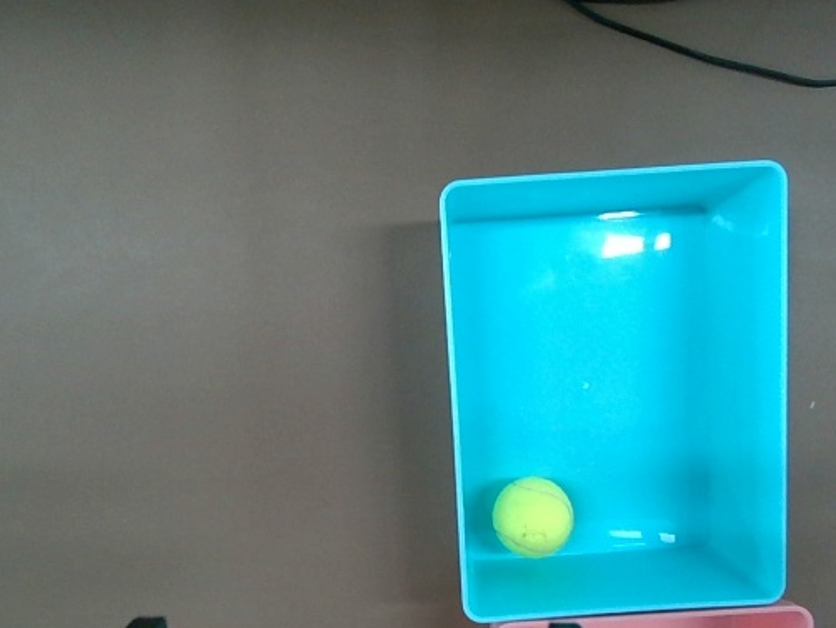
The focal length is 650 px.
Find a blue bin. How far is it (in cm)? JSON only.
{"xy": [618, 299], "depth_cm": 55.2}
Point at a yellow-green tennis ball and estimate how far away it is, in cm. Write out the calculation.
Pixel: (532, 508)
Edges: (493, 517), (573, 517)
Apparent size = 573 - 493 = 80 px
Actual size ~ 6.4 cm
Distance = focal length * actual size / apparent size = 650 * 6.4 / 80 = 52.0 cm
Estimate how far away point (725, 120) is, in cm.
53.7
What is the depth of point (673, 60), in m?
0.532
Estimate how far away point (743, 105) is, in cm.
53.5
